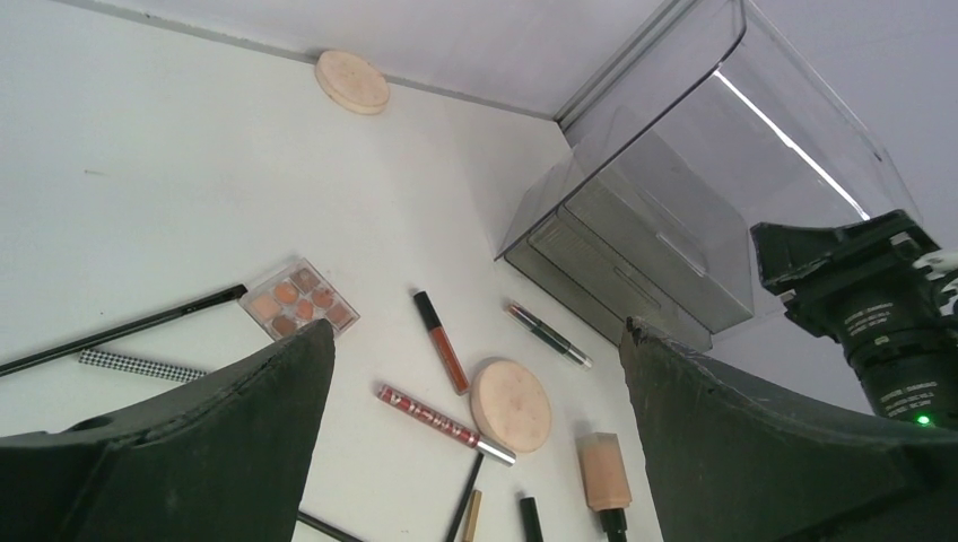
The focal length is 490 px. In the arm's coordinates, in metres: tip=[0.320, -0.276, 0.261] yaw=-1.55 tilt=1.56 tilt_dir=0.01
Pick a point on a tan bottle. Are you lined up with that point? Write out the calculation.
Tan bottle: at (600, 452)
Spot straight below the gripper: (257, 499)
Offset right in the image ≈ 0.297 m
Offset up in the image ≈ 0.077 m
Image right, in the arm's axes = (cos(yaw), sin(yaw)) = (cos(-1.55), sin(-1.55)) = (0.021, -1.000)
Image up, in the arm's axes = (-sin(yaw), cos(yaw)) = (1.000, 0.021)
Move = offset right · image right + offset up · image up = 0.297 · (0.021, -1.000) + 0.077 · (1.000, 0.021) = (0.083, -0.295) m
Goal = tip + move = (0.320, -0.276) + (0.083, -0.295) = (0.403, -0.571) m
Length of the move = √(0.083² + (-0.295)²) = 0.306 m
Lined up (within 0.02 m)? 0.306 ≥ 0.02, so no
